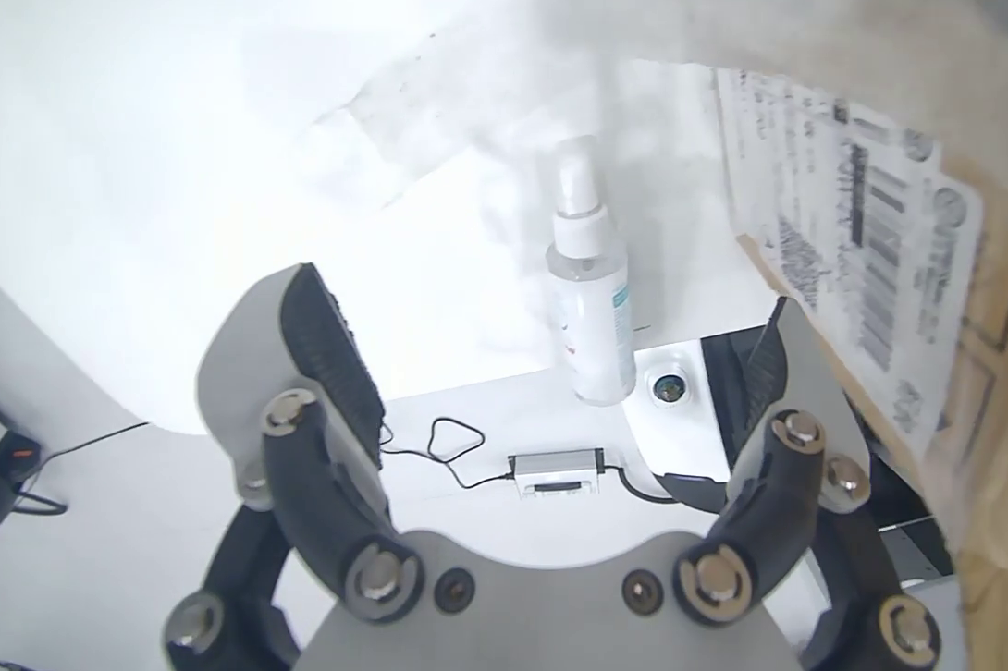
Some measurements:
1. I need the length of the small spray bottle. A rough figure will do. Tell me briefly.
141 mm or so.
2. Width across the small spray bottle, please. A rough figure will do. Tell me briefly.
roughly 38 mm
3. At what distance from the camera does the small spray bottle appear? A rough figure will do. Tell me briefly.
About 210 mm.
